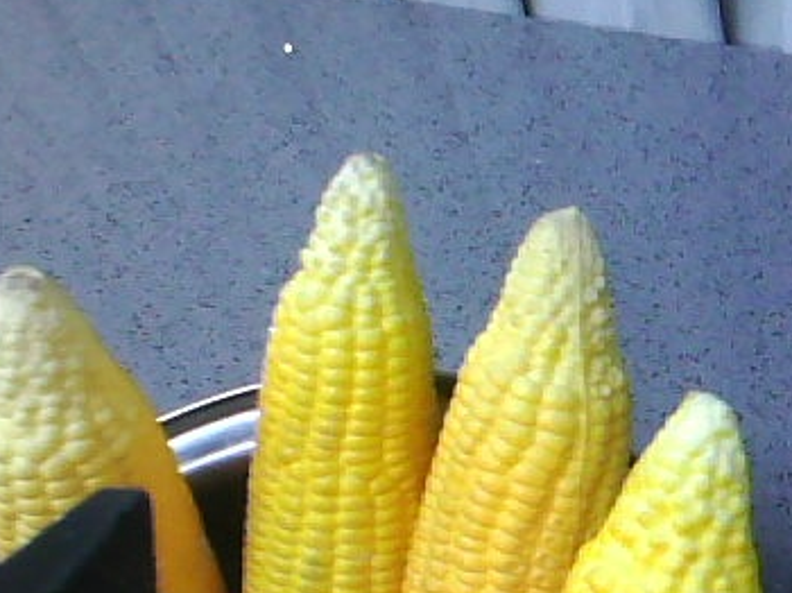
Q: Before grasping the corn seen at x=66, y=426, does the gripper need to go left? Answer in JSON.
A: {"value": true}
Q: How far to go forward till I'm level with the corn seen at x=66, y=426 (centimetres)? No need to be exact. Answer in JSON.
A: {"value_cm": 12}
